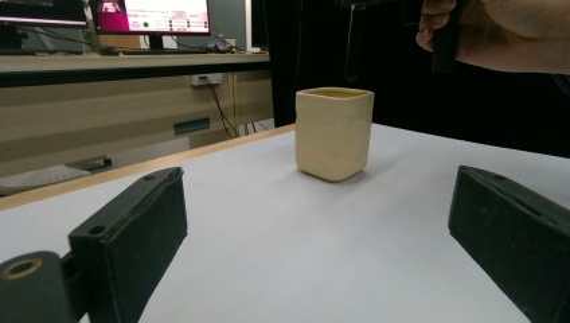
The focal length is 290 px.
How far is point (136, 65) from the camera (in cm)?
123.0
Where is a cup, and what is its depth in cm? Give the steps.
Location: (334, 124)
Edge pixels: (296, 134), (370, 134)
Span in the image = 370 - 296 = 74 px
Physical span ≈ 9.6 cm
Distance from the camera = focal length · physical span / span in the image = 290 · 9.6 / 74 = 37.6 cm
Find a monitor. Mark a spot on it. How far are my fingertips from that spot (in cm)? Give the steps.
Where the fingertips would meet: pixel (310, 181), depth ≈ 11.4 cm
Monitor: pixel (151, 18), depth ≈ 158.1 cm
Forward = object depth - fingertip depth = 158.1 - 11.4 = 146.7 cm
Right of the fingertips ≈ -74.2 cm
Down from the fingertips ≈ -79.1 cm
Straight-line distance = √(forward² + right² + down²) = √(146.7² + (-74.2)² + (-79.1)²) = 182.4 cm
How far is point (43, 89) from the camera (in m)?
1.100
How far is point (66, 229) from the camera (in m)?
0.280
